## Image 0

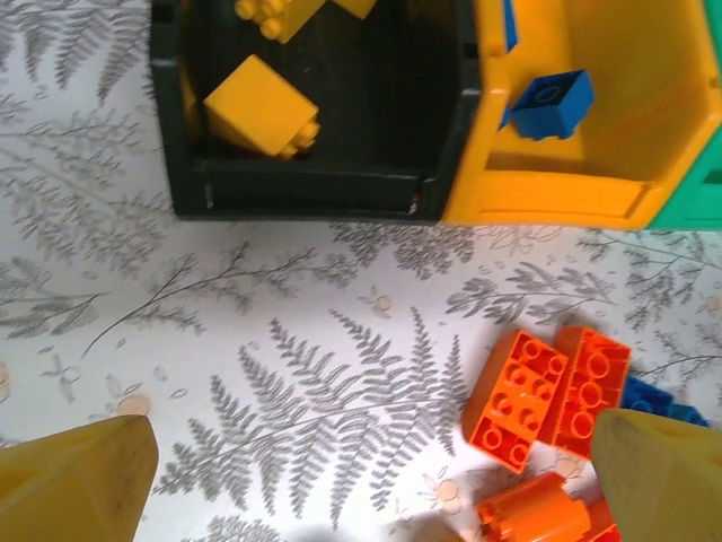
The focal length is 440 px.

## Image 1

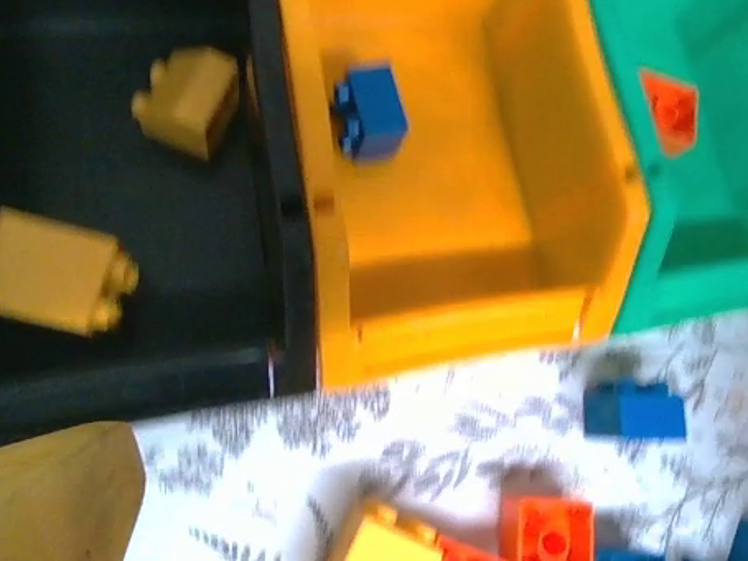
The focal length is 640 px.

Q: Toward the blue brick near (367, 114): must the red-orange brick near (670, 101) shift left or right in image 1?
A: Left
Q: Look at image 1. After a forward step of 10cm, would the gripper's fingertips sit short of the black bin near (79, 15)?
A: Yep
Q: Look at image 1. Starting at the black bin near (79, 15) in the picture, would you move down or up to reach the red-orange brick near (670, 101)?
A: Down
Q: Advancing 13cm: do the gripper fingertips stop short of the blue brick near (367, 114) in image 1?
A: Yep
